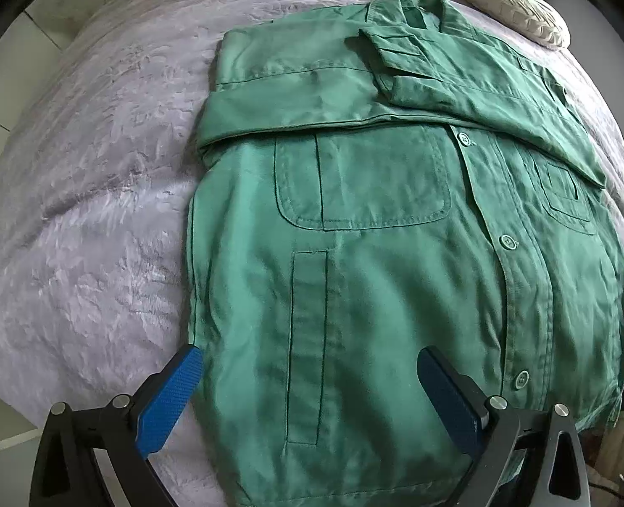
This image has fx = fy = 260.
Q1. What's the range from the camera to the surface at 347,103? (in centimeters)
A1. About 20.2 cm from the camera.

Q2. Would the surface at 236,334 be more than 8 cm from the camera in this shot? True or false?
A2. true

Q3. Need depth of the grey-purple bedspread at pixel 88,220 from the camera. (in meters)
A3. Depth: 0.205 m.

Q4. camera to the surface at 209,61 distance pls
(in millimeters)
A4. 248 mm.

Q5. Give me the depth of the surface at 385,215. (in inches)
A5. About 7.3 in.

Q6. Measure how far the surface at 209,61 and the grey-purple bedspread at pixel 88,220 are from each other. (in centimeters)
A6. Estimated: 24.2 cm.

